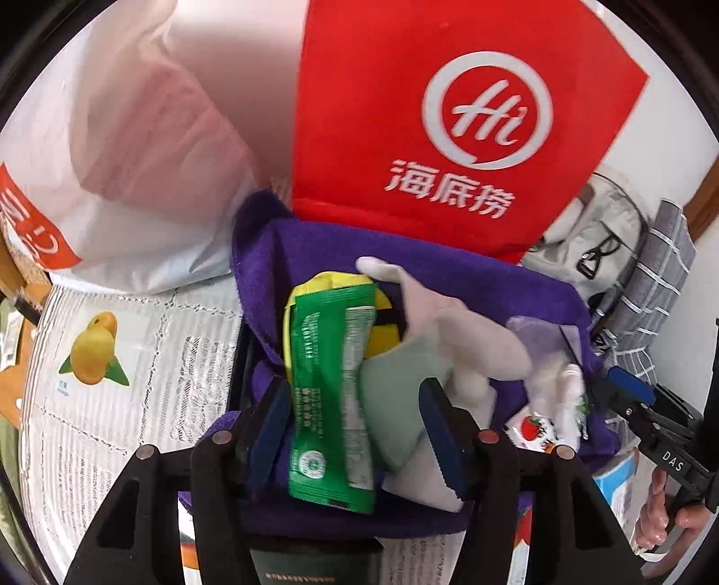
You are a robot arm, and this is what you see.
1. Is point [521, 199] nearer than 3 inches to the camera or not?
No
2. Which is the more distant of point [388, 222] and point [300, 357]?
The more distant is point [388, 222].
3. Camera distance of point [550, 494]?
1.9 inches from the camera.
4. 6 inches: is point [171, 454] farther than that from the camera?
No
